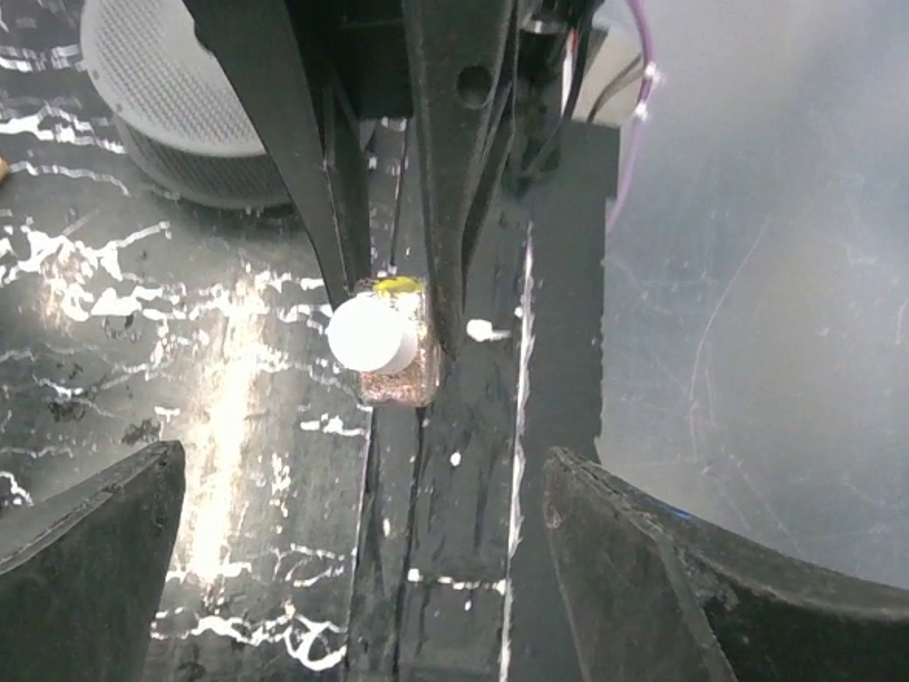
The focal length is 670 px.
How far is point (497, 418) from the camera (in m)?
0.44
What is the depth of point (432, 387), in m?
0.18
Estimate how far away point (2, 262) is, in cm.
45.3
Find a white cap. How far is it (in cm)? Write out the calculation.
Position in the image: (370, 333)
Edge pixels: (346, 369), (394, 310)
Span in the image = sqrt((394 - 346)**2 + (369 - 310)**2) = 76 px
True span ~ 1.6 cm
Distance = focal length * true span / span in the image = 670 * 1.6 / 76 = 14.1 cm
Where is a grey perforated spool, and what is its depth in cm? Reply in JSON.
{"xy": [192, 143], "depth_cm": 40.8}
